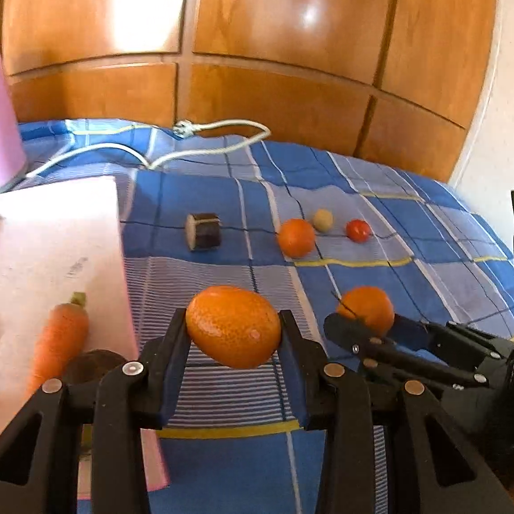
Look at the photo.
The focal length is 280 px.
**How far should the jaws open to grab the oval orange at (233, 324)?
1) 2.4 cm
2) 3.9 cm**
2

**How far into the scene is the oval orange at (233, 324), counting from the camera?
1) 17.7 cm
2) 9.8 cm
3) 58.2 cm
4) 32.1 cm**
2

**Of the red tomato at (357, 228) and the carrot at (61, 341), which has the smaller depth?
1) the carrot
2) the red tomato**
1

